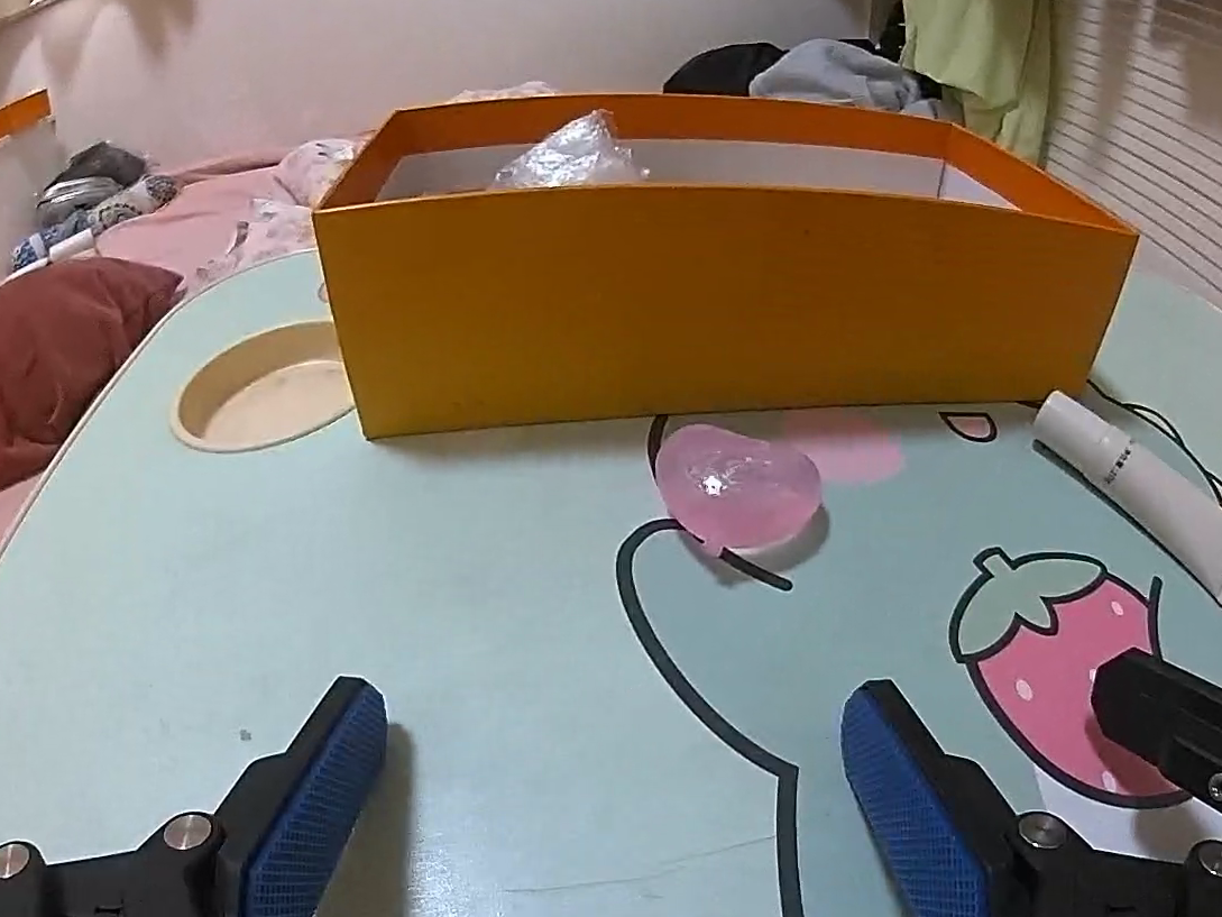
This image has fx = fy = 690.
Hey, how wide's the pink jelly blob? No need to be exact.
Approximately 4 cm
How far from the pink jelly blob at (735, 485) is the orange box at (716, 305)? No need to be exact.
Approximately 5 cm
